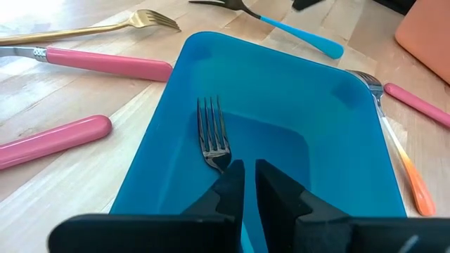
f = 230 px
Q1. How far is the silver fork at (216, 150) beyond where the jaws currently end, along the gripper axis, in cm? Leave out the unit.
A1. 6.1

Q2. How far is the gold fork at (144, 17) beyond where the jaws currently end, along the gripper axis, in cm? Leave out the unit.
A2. 15.5

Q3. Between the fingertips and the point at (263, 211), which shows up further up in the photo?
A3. the fingertips

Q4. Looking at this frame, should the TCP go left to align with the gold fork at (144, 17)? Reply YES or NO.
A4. YES

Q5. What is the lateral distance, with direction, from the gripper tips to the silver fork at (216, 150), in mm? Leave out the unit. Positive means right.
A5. -19

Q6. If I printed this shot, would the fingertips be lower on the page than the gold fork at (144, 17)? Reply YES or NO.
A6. YES

